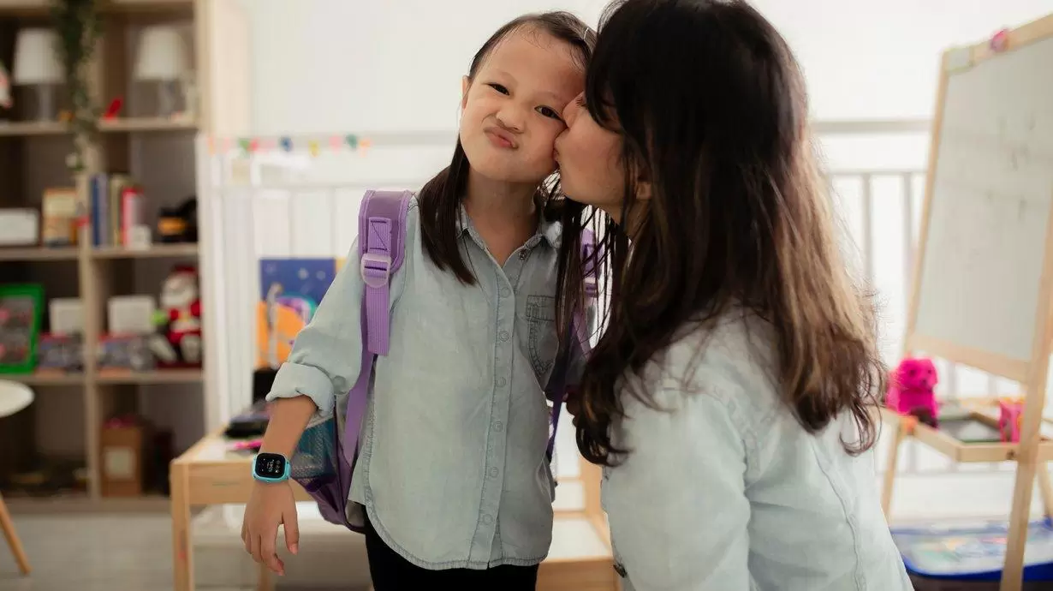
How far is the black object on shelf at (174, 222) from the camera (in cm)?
302.3
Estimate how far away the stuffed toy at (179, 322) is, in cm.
301.0
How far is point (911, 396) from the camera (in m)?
1.863
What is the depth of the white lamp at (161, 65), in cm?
297.9
